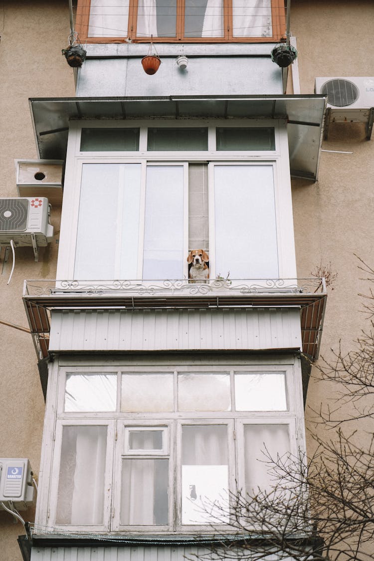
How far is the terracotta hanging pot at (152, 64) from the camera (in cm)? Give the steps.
Edge pixels: (151, 54), (151, 75)
Actual size ≈ 31.2 cm
Apparent size = 75 − 54 = 21 px
Focal length ≈ 810 px
Distance from the camera = focal length × actual size ÷ apparent size = 810 × 31.2 ÷ 21 = 1203.4 cm
